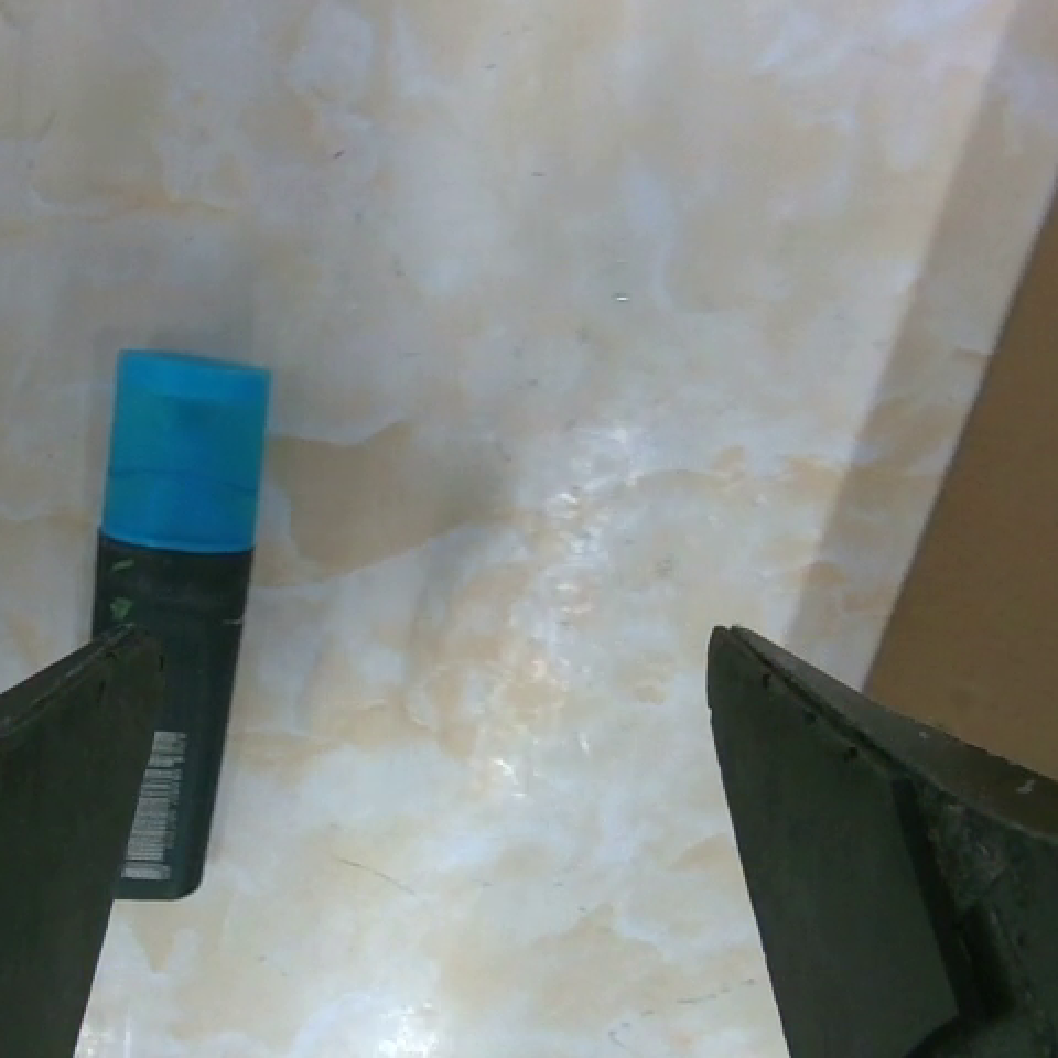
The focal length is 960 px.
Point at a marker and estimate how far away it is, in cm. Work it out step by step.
Position in the image: (177, 534)
Edges: (92, 619), (239, 635)
Size in pixels = sqrt((239 - 92)^2 + (635 - 619)^2) = 148 px
Physical size ≈ 2.6 cm
Distance from the camera = focal length * physical size / size in pixels = 960 * 2.6 / 148 = 16.9 cm
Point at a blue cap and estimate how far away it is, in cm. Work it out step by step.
Position in the image: (190, 397)
Edges: (176, 548), (195, 355)
Size in pixels = sqrt((195 - 176)^2 + (548 - 355)^2) = 194 px
Physical size ≈ 3.3 cm
Distance from the camera = focal length * physical size / size in pixels = 960 * 3.3 / 194 = 16.3 cm
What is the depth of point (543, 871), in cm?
21.5
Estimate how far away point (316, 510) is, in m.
0.184
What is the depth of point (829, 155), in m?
0.189
